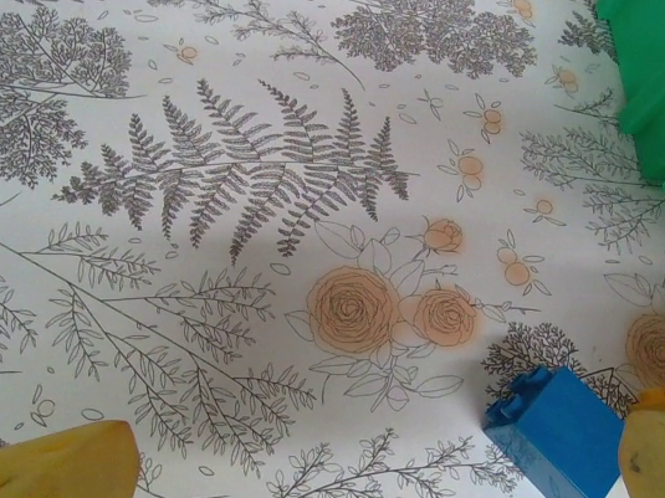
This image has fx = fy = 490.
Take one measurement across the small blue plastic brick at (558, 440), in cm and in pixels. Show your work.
Actual span ≈ 4.1 cm
Edge pixels: (525, 474), (599, 399)
Span in the image = √((599 - 525)² + (474 - 399)²) = 105 px
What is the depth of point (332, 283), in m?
0.213
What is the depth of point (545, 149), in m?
0.261
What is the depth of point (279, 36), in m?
0.263
